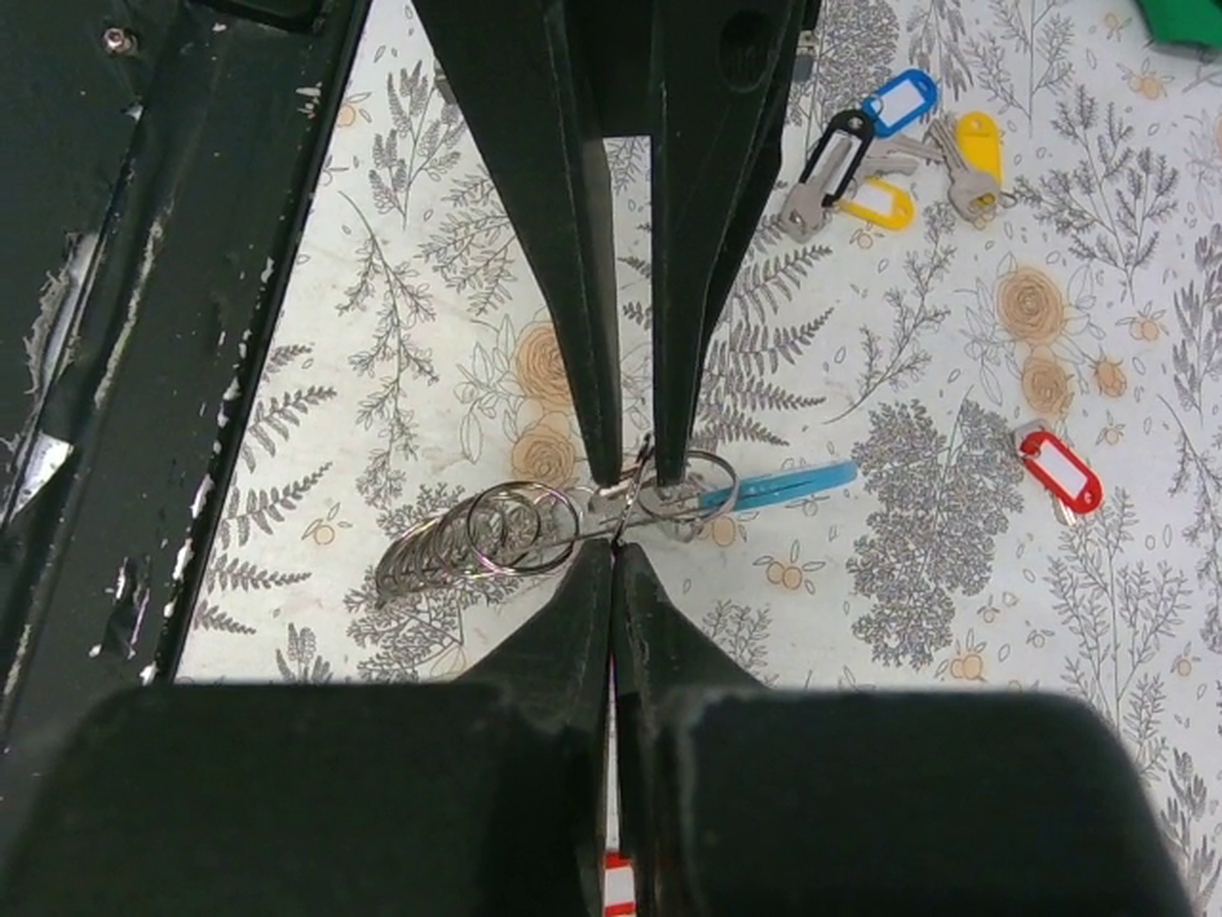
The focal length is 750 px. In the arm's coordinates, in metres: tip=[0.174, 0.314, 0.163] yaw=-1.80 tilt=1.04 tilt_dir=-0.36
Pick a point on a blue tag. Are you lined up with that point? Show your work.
Blue tag: pixel (902, 100)
Spot straight below the gripper: (537, 572)
Gap right in the picture ≈ 0.176 m
Gap up in the picture ≈ 0.229 m
Picture right, in the arm's axes = (cos(yaw), sin(yaw)) = (cos(-1.80), sin(-1.80)) = (-0.227, -0.974)
Picture up, in the arm's axes = (-sin(yaw), cos(yaw)) = (0.974, -0.227)
Move = gap right × picture right + gap up × picture up = 0.176 × (-0.227, -0.974) + 0.229 × (0.974, -0.227) = (0.183, -0.223) m
Target = tip + move = (0.174, 0.314) + (0.183, -0.223) = (0.357, 0.091) m
Length of the move = √(0.183² + (-0.223)²) = 0.288 m
Lined up (within 0.02 m)? 0.288 ≥ 0.02, so no
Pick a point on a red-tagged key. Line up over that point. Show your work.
Red-tagged key: pixel (1062, 472)
Spot straight below the gripper: (537, 572)
Gap right in the picture ≈ 0.250 m
Gap up in the picture ≈ 0.046 m
Picture right, in the arm's axes = (cos(yaw), sin(yaw)) = (cos(-1.80), sin(-1.80)) = (-0.227, -0.974)
Picture up, in the arm's axes = (-sin(yaw), cos(yaw)) = (0.974, -0.227)
Move = gap right × picture right + gap up × picture up = 0.250 × (-0.227, -0.974) + 0.046 × (0.974, -0.227) = (-0.012, -0.254) m
Target = tip + move = (0.174, 0.314) + (-0.012, -0.254) = (0.162, 0.060) m
Length of the move = √((-0.012)² + (-0.254)²) = 0.254 m
Lined up already (within 0.02 m)? 0.254 ≥ 0.02, so no
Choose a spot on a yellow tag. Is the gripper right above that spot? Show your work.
Yellow tag: pixel (978, 134)
Spot straight below the gripper: (537, 572)
Gap right in the picture ≈ 0.218 m
Gap up in the picture ≈ 0.216 m
Picture right, in the arm's axes = (cos(yaw), sin(yaw)) = (cos(-1.80), sin(-1.80)) = (-0.227, -0.974)
Picture up, in the arm's axes = (-sin(yaw), cos(yaw)) = (0.974, -0.227)
Move = gap right × picture right + gap up × picture up = 0.218 × (-0.227, -0.974) + 0.216 × (0.974, -0.227) = (0.161, -0.261) m
Target = tip + move = (0.174, 0.314) + (0.161, -0.261) = (0.335, 0.053) m
Length of the move = √(0.161² + (-0.261)²) = 0.307 m
Lined up (within 0.02 m)? 0.307 ≥ 0.02, so no
